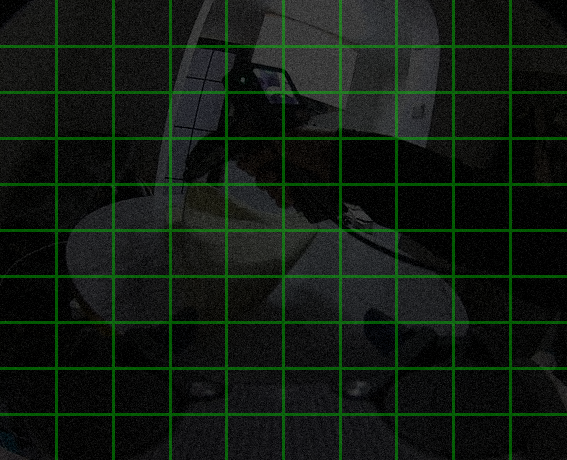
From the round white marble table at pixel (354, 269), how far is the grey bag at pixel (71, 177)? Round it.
0.75 m

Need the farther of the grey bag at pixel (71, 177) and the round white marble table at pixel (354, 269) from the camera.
The grey bag, by depth.

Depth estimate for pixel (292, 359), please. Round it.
Estimated at 0.15 m.

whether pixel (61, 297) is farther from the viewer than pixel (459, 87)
no

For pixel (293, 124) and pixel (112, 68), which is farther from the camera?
Looks like pixel (112, 68).

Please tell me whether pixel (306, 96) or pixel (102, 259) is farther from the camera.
My answer is pixel (306, 96).

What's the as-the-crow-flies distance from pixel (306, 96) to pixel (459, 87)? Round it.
About 1.39 m.

